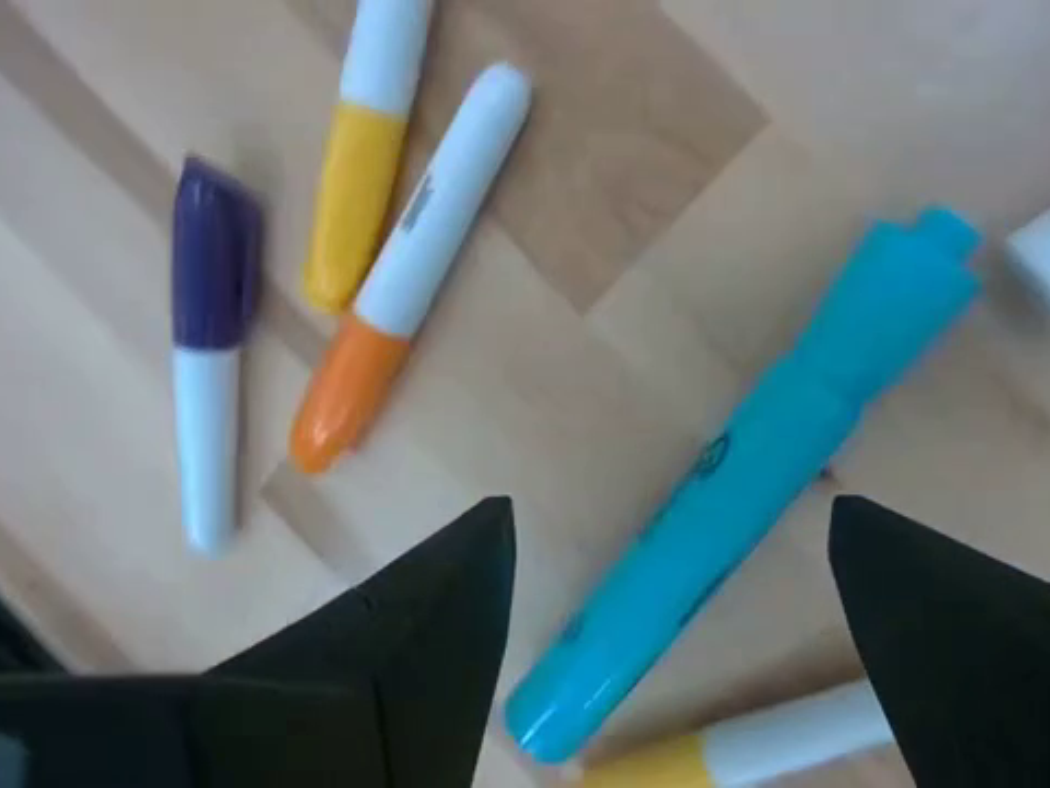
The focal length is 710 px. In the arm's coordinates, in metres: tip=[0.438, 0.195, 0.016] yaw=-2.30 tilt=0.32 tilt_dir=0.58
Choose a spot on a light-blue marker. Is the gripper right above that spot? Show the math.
Light-blue marker: pixel (744, 493)
Spot straight below the gripper: (684, 495)
Offset right in the picture: about 0.010 m
Offset up in the picture: about 0.002 m
Picture right, in the arm's axes = (cos(yaw), sin(yaw)) = (cos(-2.30), sin(-2.30)) = (-0.666, -0.746)
Picture up, in the arm's axes = (-sin(yaw), cos(yaw)) = (0.746, -0.666)
Move = offset right * picture right + offset up * picture up = 0.010 * (-0.666, -0.746) + 0.002 * (0.746, -0.666) = (-0.005, -0.009) m
Target = tip + move = (0.438, 0.195) + (-0.005, -0.009) = (0.433, 0.186) m
Length of the move = sqrt((-0.005)^2 + (-0.009)^2) = 0.010 m
Lined up (within 0.02 m)? 0.010 < 0.02, so yes
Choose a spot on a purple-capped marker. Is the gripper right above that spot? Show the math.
Purple-capped marker: pixel (211, 373)
Spot straight below the gripper: (684, 495)
Offset right in the picture: about -0.102 m
Offset up in the picture: about 0.012 m
Picture right, in the arm's axes = (cos(yaw), sin(yaw)) = (cos(-2.30), sin(-2.30)) = (-0.666, -0.746)
Picture up, in the arm's axes = (-sin(yaw), cos(yaw)) = (0.746, -0.666)
Move = offset right * picture right + offset up * picture up = -0.102 * (-0.666, -0.746) + 0.012 * (0.746, -0.666) = (0.077, 0.068) m
Target = tip + move = (0.438, 0.195) + (0.077, 0.068) = (0.515, 0.263) m
Length of the move = sqrt(0.077^2 + 0.068^2) = 0.103 m
Lined up (within 0.02 m)? 0.103 >= 0.02, so no
